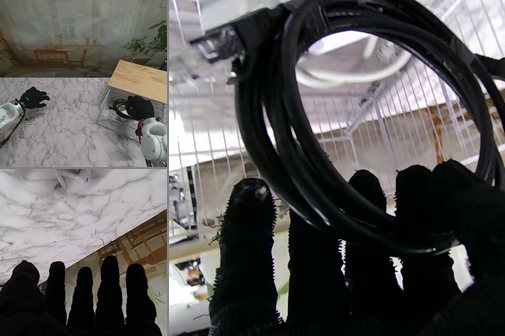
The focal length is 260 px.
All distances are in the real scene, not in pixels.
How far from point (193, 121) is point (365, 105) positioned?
259 millimetres

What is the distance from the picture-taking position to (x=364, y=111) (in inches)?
18.60

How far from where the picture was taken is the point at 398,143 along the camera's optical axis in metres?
0.75

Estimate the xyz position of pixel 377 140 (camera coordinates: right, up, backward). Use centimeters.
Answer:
(12.6, 8.4, -76.6)

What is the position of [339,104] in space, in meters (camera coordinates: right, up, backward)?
(0.006, 0.105, -0.425)

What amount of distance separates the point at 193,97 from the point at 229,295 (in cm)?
30.1

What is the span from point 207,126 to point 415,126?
1.841ft

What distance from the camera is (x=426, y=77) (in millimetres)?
391

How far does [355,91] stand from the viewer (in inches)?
15.39

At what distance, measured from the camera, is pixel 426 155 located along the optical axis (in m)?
0.72

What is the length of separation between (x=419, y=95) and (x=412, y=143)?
0.31 meters

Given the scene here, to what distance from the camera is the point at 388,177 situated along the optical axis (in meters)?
0.72

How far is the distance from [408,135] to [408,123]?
0.04 metres

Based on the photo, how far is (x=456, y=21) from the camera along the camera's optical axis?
275 mm

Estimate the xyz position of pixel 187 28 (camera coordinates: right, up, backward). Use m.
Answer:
(-0.122, 0.116, -0.234)

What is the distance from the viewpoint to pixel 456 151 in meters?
0.71

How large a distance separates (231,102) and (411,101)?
304 mm

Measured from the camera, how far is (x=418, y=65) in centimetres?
35.3
